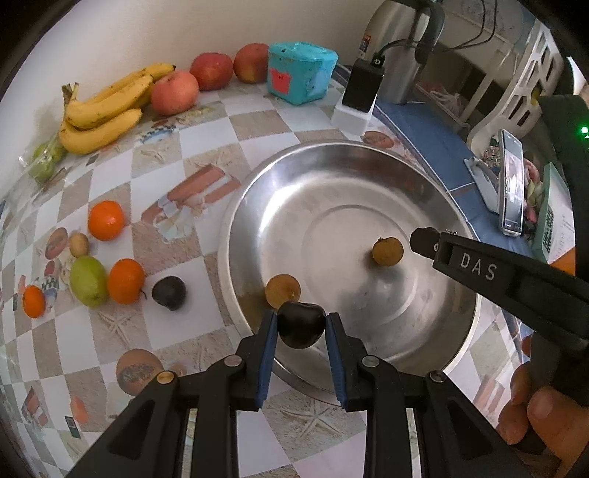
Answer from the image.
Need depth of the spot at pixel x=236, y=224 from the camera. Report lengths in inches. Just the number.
6.2
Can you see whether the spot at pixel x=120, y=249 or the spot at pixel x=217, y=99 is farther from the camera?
spot at pixel x=217, y=99
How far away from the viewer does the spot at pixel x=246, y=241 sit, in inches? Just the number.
6.6
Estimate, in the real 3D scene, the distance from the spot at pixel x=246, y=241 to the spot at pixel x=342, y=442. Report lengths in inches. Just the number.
7.0
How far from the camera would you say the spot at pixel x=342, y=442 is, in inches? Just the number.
5.2
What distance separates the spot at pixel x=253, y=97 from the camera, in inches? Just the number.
10.6
